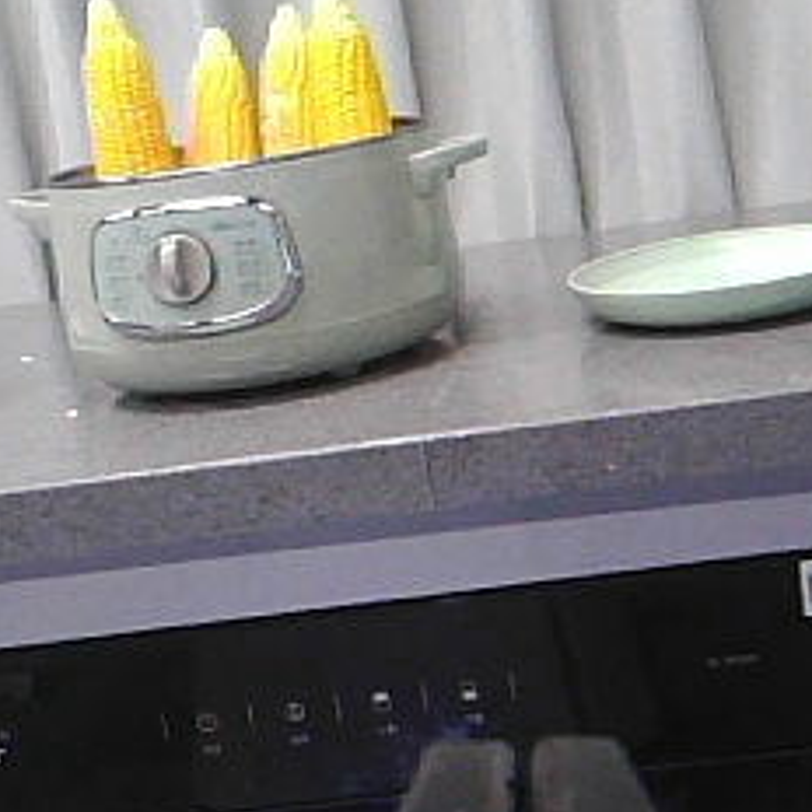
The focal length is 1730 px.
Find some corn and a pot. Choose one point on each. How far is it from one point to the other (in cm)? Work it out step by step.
Corn: at (131, 141), depth ≈ 108.1 cm
Pot: at (225, 278), depth ≈ 96.6 cm
Gap in the image plane ≈ 12.4 cm
Depth gap = 108.1 − 96.6 = 11.5 cm
Distance = √(gap in the image plane² + depth gap²) = √(12.4² + 11.5²) = 16.9 cm
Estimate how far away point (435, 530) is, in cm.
89.4
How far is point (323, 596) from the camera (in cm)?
90.9
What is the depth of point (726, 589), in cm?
90.0
